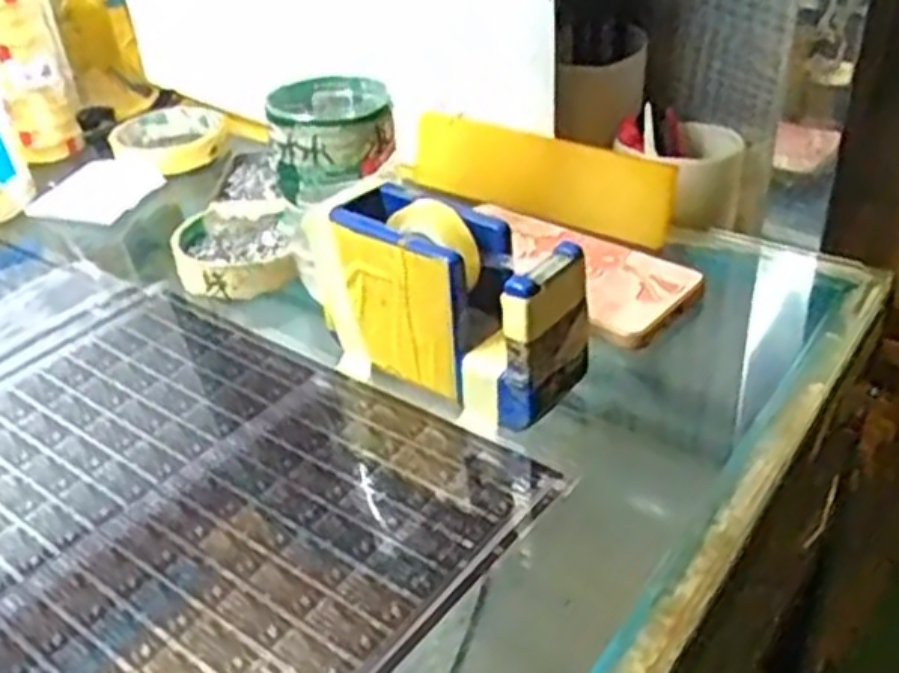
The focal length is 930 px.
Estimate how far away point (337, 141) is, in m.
0.471
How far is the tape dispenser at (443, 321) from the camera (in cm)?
44.4
